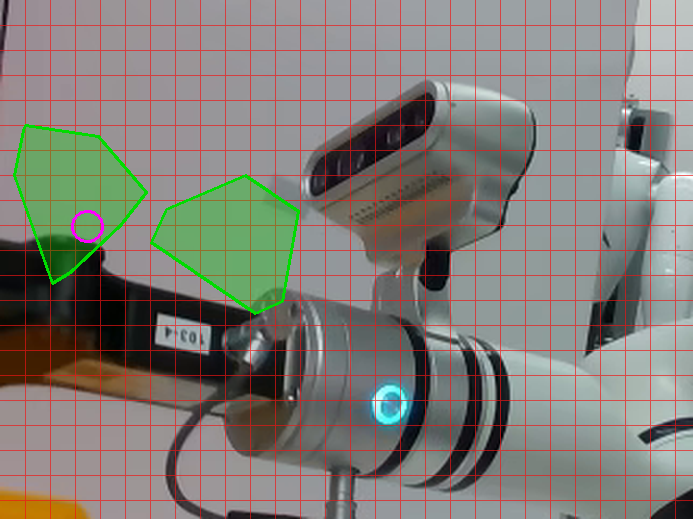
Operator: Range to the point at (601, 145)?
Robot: approximately 31.9 inches
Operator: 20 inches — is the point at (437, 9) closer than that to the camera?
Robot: no
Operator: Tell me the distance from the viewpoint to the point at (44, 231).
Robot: approximately 34.5 inches
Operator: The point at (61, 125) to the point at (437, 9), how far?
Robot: approximately 10.0 inches
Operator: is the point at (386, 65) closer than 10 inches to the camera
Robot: no
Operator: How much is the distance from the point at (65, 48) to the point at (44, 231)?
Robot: approximately 4.6 inches
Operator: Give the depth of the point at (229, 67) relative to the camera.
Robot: approximately 33.5 inches
